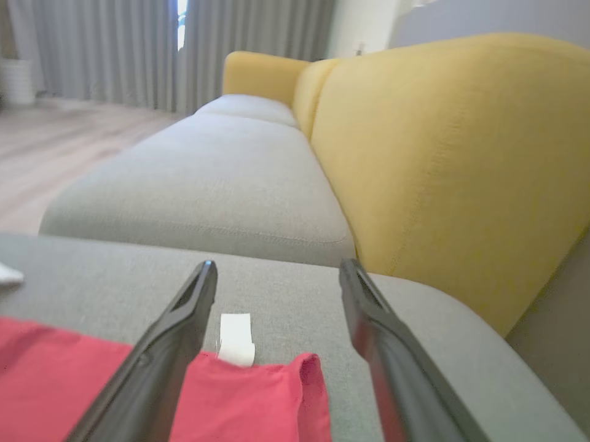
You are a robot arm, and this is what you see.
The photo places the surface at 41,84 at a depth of 120.5 inches.
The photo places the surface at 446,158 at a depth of 17.1 inches.
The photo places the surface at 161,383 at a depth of 2.4 inches.
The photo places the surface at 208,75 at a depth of 127.3 inches.
